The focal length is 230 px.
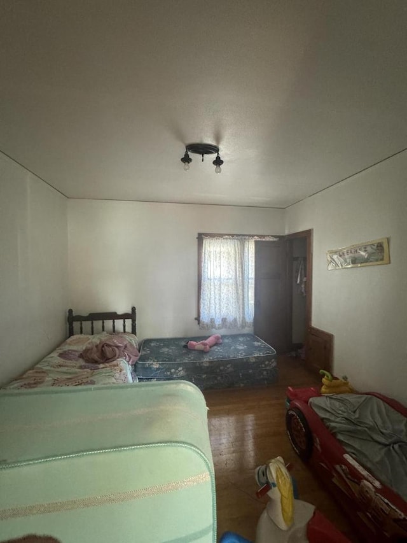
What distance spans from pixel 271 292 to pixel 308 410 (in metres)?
2.21

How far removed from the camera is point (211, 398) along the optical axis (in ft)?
8.70

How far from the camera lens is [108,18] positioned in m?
0.88

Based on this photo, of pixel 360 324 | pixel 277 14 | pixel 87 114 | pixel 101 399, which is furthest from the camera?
pixel 360 324

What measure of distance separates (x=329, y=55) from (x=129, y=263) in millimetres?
3075

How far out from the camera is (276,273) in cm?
382

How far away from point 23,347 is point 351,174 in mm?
3682

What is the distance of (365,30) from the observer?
0.91 meters

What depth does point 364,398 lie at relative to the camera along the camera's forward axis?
1.85m

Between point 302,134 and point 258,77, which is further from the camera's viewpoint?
point 302,134

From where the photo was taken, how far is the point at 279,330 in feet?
12.7

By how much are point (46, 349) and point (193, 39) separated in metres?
3.08

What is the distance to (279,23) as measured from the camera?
89 centimetres

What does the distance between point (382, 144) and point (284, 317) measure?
2763 mm

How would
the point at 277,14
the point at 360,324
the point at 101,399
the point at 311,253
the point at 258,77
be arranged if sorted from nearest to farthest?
the point at 101,399, the point at 277,14, the point at 258,77, the point at 360,324, the point at 311,253

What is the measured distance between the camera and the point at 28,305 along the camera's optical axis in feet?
7.29

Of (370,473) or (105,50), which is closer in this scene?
(105,50)

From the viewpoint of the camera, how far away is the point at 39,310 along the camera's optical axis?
8.04 feet

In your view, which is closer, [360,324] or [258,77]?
[258,77]

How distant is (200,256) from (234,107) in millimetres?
2353

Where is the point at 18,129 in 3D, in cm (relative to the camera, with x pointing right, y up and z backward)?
(-128, 98, -157)

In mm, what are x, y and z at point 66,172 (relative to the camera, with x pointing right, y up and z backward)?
(-1407, 1018, -2324)

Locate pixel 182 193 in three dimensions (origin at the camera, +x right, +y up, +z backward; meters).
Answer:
(-0.28, 1.05, -3.06)
